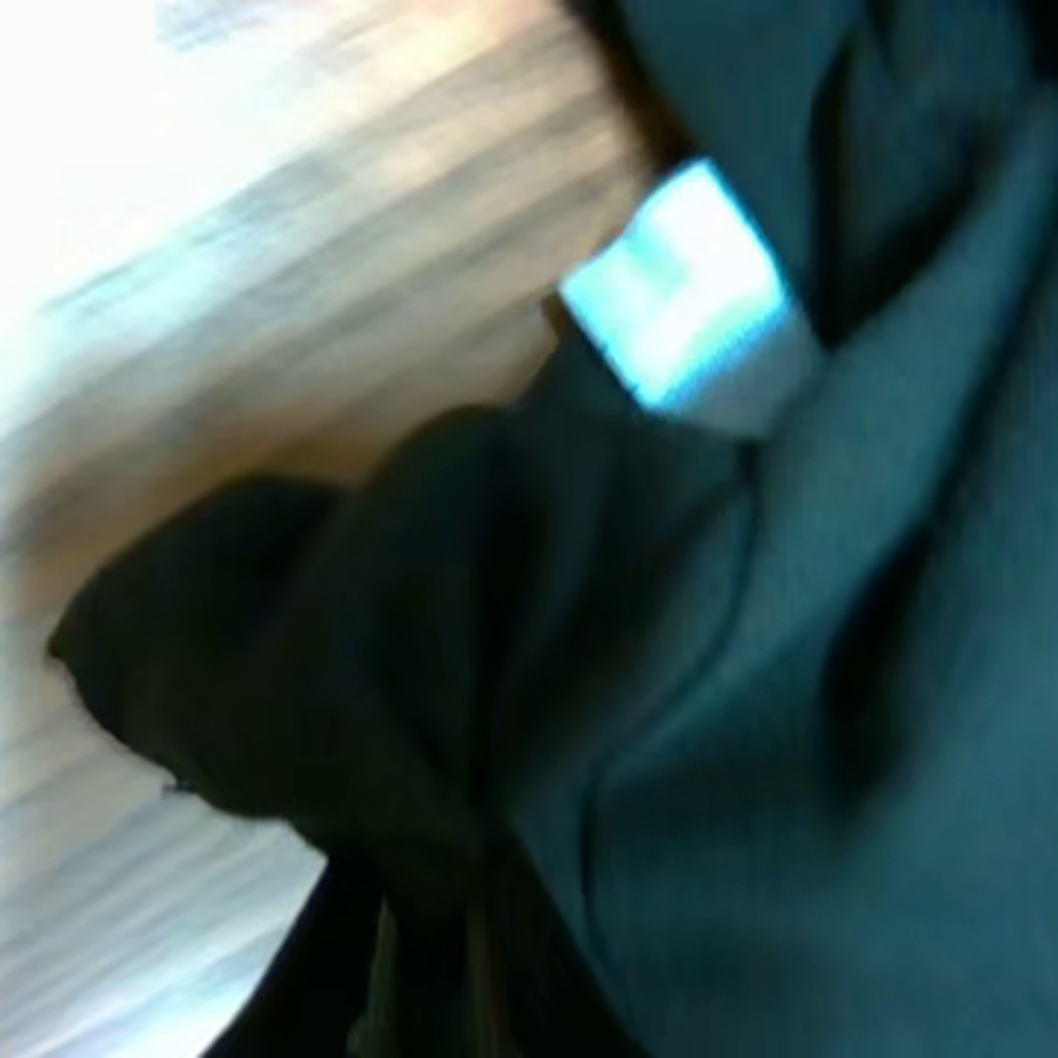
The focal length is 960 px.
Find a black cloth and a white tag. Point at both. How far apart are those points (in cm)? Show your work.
Black cloth: at (877, 695), depth ≈ 13.8 cm
White tag: at (680, 304), depth ≈ 13.0 cm
Offset in the image plane ≈ 6.3 cm
Depth offset = 13.8 - 13.0 = 0.8 cm
Distance = √(offset in the image plane² + depth offset²) = √(6.3² + 0.8²) = 6.4 cm
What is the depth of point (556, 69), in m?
0.127
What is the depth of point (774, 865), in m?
0.138
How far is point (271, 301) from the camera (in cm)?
12.3
